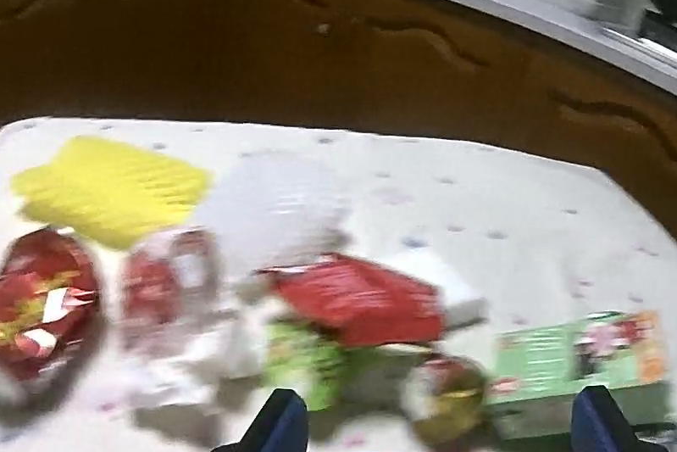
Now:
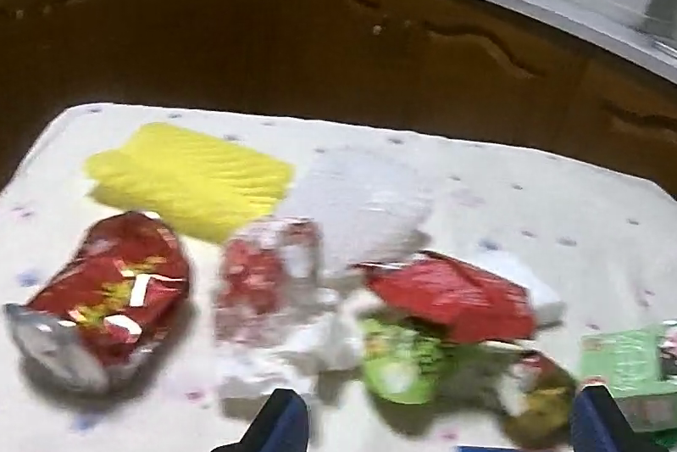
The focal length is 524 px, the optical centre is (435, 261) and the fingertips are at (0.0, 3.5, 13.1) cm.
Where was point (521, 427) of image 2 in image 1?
[429, 432]
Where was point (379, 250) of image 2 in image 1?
[289, 254]
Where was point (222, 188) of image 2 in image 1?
[143, 198]
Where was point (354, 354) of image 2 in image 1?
[257, 360]
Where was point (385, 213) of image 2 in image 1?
[297, 215]
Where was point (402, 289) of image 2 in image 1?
[304, 293]
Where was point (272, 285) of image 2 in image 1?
[167, 295]
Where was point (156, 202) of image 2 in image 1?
[78, 216]
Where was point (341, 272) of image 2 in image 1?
[248, 278]
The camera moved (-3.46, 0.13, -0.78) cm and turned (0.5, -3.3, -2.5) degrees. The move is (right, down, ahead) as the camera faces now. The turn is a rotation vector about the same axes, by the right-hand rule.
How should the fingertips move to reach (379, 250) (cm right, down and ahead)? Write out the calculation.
Same point in image 1: (289, 254)
Lens distortion: small
Corrected for the turn = (289, 254) rotated by (-0.5, 3.3, 2.5) degrees = (321, 253)
Disparity in x = 321 - 379 = -58 px
Pixels from centre = 321 - 435 = -114 px
Depth = (focal length × move right - pixels from centre × move ahead) / disparity = (524 × (-3.46) - (-114) × (-0.78)) / (-58) = (-1813.04 - 88.92) / (-58) = -1901.96 / (-58) = 32.8 cm
Right of the camera = (x - centre x) × depth / focal length = (379 - 435) × 32.8 / 524 = -3.5 cm
Down from the camera = (y - centre y) × depth / focal length = (250 - 261) × 32.8 / 524 = -0.7 cm
From the fingertips = (right, down, depth) - fingertips = (-3.5, -0.7, 32.8) - (0.0, 3.5, 13.1) = (-3.5, -4.2, 19.7) cm
Between the fingers? no
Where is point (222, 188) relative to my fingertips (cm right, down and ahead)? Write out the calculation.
Same point in image 1: (143, 198)
Lens distortion: too large to triangulate
Depth ≈ 33.0 cm
Right of the camera ≈ -14.4 cm
Down from the camera ≈ -4.9 cm
From the fingertips = (right, down, depth) - fingertips = (-14.4, -4.9, 33.0) - (0.0, 3.5, 13.1) = (-14.4, -8.4, 19.9) cm
Between the fingers? no
